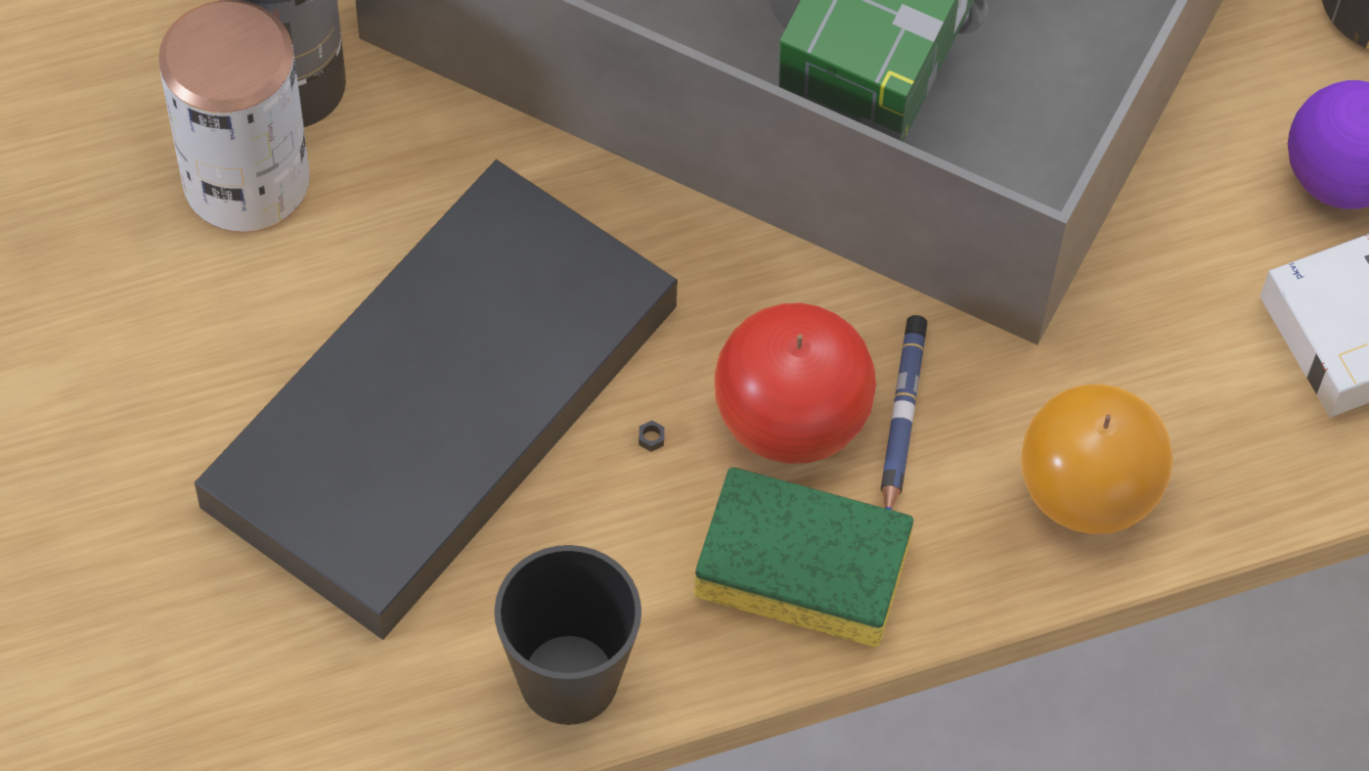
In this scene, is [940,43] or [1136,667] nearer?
[940,43]

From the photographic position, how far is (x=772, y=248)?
5.874ft

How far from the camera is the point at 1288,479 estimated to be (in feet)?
5.685

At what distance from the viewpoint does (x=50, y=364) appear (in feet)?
5.731

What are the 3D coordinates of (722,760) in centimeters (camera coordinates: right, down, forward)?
(2.6, 25.8, 236.8)

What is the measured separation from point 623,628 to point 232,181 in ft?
1.028

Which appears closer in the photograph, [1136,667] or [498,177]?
[498,177]

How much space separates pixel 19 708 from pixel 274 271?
10.56 inches

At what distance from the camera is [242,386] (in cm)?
174.3

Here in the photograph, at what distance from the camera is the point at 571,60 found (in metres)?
1.759

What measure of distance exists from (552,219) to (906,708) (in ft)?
2.411

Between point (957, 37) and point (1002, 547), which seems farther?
point (957, 37)

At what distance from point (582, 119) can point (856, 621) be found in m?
0.320

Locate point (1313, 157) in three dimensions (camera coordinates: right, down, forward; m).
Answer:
(0.323, -0.117, 1.768)

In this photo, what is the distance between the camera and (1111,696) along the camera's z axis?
7.867ft

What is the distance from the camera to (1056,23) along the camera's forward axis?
1.858 metres

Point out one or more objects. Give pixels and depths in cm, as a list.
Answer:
- pen (904, 409): 173.4 cm
- sponge (803, 556): 167.4 cm

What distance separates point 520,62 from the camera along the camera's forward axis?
1785mm
